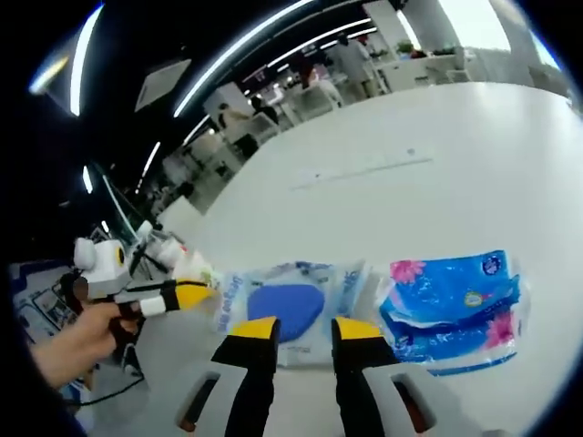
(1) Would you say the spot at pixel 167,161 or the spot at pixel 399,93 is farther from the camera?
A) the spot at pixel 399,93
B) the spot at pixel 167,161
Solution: B) the spot at pixel 167,161
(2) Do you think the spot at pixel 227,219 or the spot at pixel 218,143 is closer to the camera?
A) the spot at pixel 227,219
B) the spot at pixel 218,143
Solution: A) the spot at pixel 227,219
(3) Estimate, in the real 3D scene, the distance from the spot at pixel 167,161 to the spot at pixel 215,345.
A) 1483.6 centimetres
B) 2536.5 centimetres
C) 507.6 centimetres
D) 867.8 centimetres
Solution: C) 507.6 centimetres
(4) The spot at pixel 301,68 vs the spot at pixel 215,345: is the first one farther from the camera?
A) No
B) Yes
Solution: B) Yes
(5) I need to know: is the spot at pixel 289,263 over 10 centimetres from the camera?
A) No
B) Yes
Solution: B) Yes
